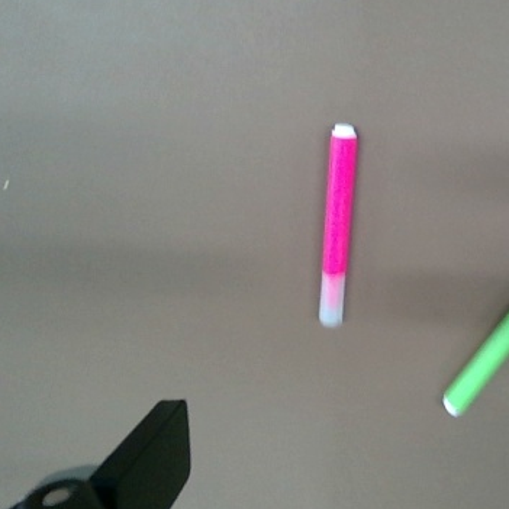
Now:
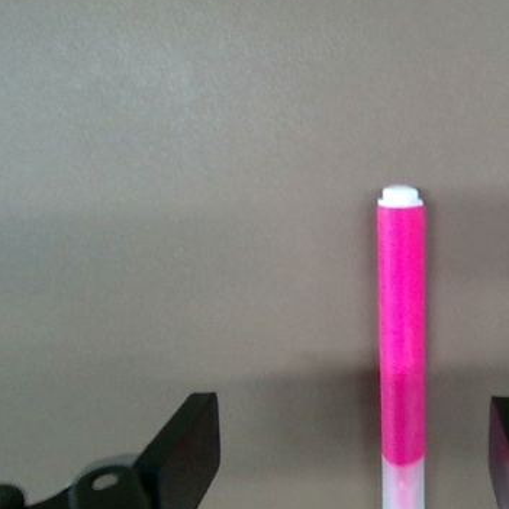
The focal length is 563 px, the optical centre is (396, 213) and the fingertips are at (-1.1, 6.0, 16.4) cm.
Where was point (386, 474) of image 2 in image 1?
[323, 281]
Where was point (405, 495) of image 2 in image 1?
[332, 293]
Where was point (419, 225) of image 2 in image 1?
[352, 148]
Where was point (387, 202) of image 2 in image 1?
[337, 133]
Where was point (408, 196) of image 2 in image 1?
[348, 129]
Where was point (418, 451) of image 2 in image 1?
[342, 267]
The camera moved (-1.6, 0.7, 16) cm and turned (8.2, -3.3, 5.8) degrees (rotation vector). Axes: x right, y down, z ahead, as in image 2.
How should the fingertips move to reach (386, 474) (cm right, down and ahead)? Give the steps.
Match in image 1: (323, 281)
Lens distortion: small
Without the rotation = (323, 281) rotated by (-8.2, 3.3, -5.8) degrees = (366, 370)
Parallax in y = 370 − 474 = -104 px
Pixels from centre = 370 − 213 = 157 px
Depth = (focal length × move down − pixels from centre × move ahead) / parallax = (563 × 0.7 − 157 × 16) / (-104) = (394.1 − 2512) / (-104) = -2117.9 / (-104) = 20.4 cm
Right of the camera = (x − centre x) × depth / focal length = (386 − 396) × 20.4 / 563 = -0.4 cm
Down from the camera = (y − centre y) × depth / focal length = (474 − 213) × 20.4 / 563 = 9.5 cm
Offset = (right, down, depth) − fingertips = (-0.4, 9.5, 20.4) − (-1.1, 6.0, 16.4) = (0.7, 3.5, 4.0) cm
If I closed now, would that point be between the fingertips? no
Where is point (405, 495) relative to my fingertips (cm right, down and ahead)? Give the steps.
Match in image 1: (332, 293)
Lens distortion: small
Without the rotation = (332, 293) rotated by (-8.2, 3.3, -5.8) degrees = (376, 381)
Parallax in y = 381 − 495 = -114 px
Pixels from centre = 381 − 213 = 168 px
Depth = (focal length × move down − pixels from centre × move ahead) / parallax = (563 × 0.7 − 168 × 16) / (-114) = (394.1 − 2688) / (-114) = -2293.9 / (-114) = 20.1 cm
Right of the camera = (x − centre x) × depth / focal length = (405 − 396) × 20.1 / 563 = 0.3 cm
Down from the camera = (y − centre y) × depth / focal length = (495 − 213) × 20.1 / 563 = 10.1 cm
Offset = (right, down, depth) − fingertips = (0.3, 10.1, 20.1) − (-1.1, 6.0, 16.4) = (1.4, 4.1, 3.7) cm
If I closed now, would that point be between the fingertips? no
